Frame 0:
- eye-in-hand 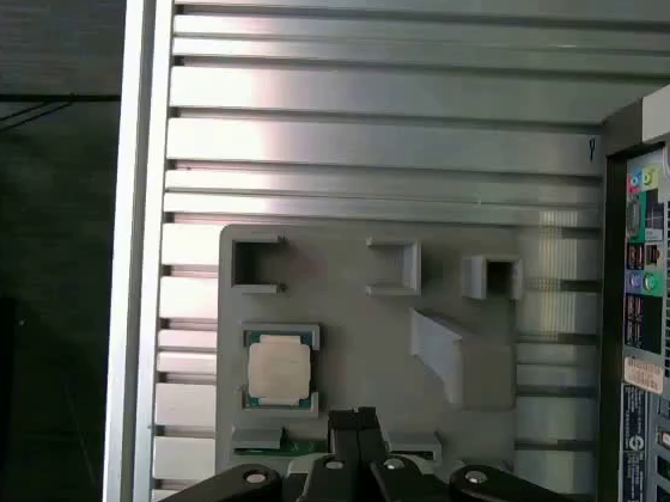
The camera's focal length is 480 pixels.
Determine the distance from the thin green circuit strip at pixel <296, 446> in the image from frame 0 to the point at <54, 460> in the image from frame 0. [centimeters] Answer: 114.9 cm
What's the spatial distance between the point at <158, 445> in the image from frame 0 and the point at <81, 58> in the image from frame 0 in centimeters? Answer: 120.3 cm
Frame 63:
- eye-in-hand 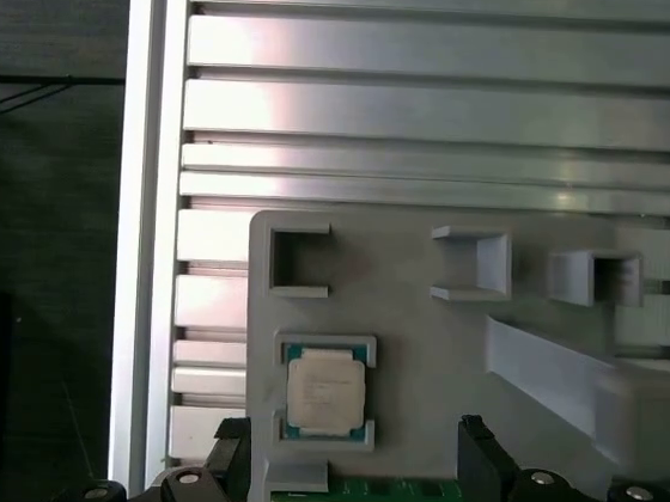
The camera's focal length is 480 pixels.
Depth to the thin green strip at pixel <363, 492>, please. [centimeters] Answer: 26.4 cm
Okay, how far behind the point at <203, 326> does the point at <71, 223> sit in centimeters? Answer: 84.0 cm
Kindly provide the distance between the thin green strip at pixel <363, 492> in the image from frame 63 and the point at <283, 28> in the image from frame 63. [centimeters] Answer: 27.6 cm
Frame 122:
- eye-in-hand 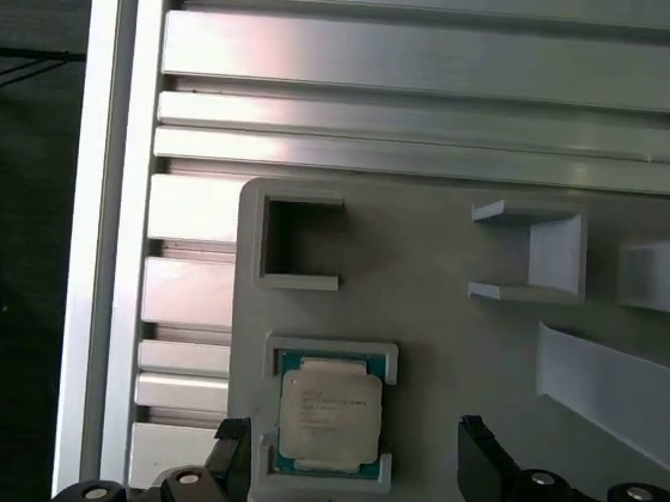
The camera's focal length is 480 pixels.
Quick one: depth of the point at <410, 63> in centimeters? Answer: 22.6 cm
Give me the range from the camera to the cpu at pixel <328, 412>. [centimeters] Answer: 20.3 cm
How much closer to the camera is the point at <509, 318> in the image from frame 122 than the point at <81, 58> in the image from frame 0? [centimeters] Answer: 99.4 cm
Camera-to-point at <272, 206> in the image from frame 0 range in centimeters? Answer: 35.6 cm
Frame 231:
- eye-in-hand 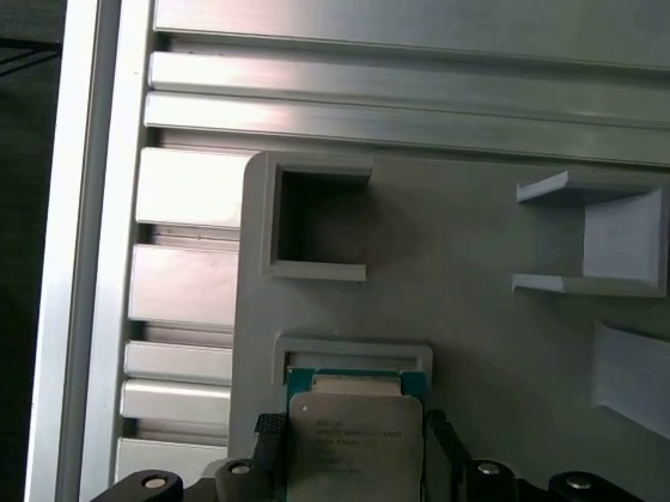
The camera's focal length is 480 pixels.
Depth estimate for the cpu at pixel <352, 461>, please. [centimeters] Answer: 14.9 cm
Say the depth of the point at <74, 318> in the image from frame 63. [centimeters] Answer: 112.0 cm
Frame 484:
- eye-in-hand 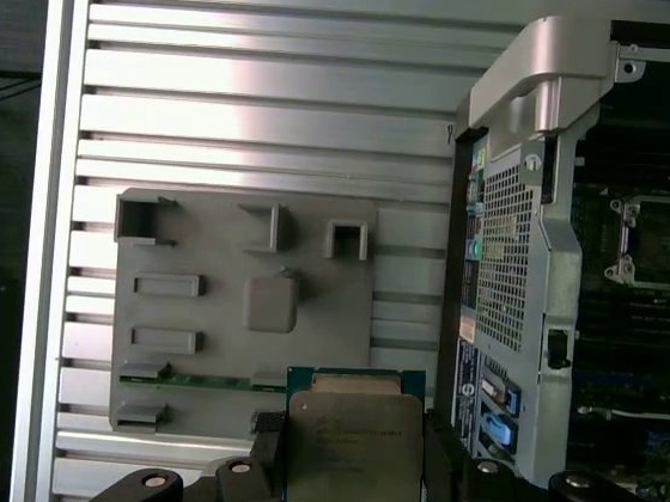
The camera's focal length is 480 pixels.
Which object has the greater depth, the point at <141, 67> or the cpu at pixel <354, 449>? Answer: The point at <141, 67>
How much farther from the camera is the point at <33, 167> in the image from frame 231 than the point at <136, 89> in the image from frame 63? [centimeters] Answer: 75.4 cm
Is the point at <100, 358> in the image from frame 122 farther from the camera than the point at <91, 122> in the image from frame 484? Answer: No
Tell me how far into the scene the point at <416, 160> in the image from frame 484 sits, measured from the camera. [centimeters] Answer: 40.9 cm
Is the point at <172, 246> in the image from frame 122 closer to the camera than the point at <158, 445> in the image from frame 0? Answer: Yes
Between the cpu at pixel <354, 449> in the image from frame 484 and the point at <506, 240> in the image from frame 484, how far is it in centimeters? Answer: 19.4 cm
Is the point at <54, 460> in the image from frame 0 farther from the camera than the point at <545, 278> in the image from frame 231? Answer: Yes
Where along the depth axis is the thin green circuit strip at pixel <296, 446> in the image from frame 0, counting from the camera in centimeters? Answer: 33.6 cm
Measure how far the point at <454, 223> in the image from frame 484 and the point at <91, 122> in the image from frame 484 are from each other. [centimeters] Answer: 32.3 cm
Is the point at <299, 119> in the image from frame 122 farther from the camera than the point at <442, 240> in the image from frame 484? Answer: No
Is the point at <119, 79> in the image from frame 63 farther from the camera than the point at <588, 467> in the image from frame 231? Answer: Yes
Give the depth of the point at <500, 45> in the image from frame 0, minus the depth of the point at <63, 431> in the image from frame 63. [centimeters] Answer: -75.6 cm
